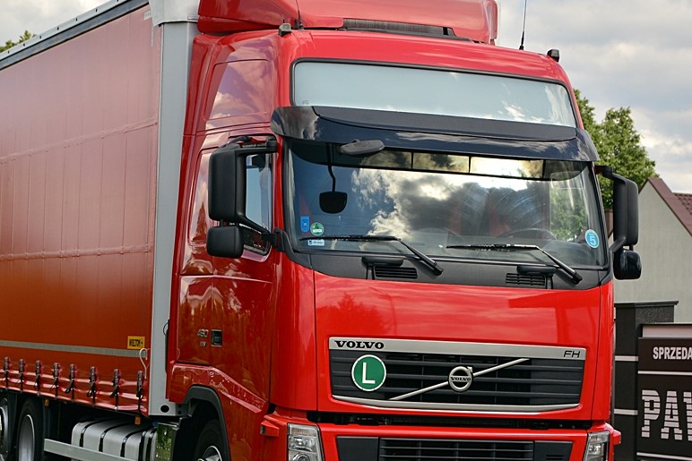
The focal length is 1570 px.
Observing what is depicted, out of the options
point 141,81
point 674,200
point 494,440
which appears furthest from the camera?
point 674,200

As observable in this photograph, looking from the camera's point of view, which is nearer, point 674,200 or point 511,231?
point 511,231

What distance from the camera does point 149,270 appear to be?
1216cm

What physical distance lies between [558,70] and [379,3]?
57.8 inches

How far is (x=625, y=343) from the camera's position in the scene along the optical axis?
22.2 meters

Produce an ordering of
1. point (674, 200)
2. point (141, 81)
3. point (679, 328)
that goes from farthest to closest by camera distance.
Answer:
point (674, 200), point (679, 328), point (141, 81)

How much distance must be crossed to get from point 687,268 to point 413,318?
53.2 m

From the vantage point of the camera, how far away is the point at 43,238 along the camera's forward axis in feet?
49.8

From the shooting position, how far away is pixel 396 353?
9992mm

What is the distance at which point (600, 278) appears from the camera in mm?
10510

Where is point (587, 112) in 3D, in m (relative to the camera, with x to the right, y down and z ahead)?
(11.78, -5.77, 76.28)

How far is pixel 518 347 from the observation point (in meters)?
10.2

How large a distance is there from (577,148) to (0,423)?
837cm

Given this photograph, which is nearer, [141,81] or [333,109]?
[333,109]

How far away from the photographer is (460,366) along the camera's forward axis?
399 inches

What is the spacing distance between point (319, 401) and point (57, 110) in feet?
20.1

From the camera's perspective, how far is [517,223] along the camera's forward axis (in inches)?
410

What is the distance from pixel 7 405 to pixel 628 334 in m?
9.58

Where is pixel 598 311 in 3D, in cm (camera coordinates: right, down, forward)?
(169, 55, 1048)

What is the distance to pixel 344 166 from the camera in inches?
402

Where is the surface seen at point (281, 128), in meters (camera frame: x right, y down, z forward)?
(-0.42, -0.67, 10.26)

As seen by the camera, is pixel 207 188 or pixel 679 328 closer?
pixel 207 188

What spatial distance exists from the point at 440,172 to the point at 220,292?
182 centimetres
